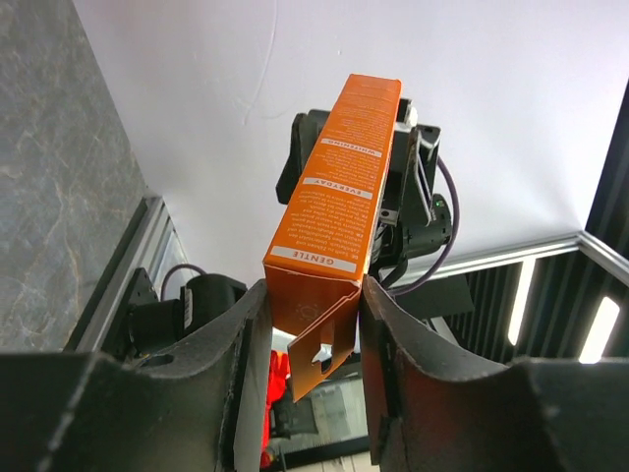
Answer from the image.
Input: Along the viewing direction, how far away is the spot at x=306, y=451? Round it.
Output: ~154 inches
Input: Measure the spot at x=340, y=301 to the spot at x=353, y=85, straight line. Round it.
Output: ~5 inches
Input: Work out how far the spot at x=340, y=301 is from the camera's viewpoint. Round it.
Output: ~5 inches
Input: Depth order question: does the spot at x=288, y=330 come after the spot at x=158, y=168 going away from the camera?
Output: nope
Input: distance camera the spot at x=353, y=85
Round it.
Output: ~8 inches
